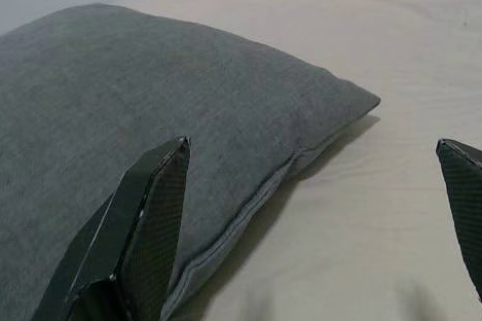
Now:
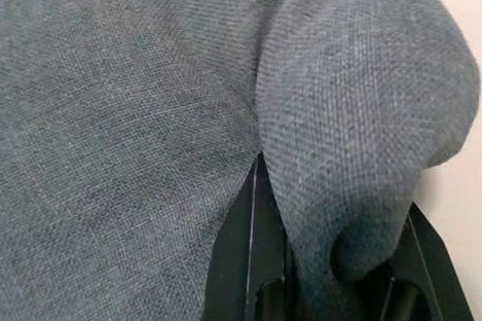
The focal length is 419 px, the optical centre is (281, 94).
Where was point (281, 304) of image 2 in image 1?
on the gripper
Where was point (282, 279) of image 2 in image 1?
on the gripper
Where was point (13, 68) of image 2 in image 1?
out of view
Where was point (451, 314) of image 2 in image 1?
on the gripper
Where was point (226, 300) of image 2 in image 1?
on the gripper
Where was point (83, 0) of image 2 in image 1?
out of view
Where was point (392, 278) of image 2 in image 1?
on the gripper
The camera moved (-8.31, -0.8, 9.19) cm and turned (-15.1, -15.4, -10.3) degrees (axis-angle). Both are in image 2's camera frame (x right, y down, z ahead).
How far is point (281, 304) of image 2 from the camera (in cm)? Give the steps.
In image 1: it moves with the camera, so can't triangulate
Depth by eye: about 6.3 cm
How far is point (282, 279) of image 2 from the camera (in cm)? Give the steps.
In image 1: it moves with the camera, so can't triangulate
Depth by eye: about 6.3 cm
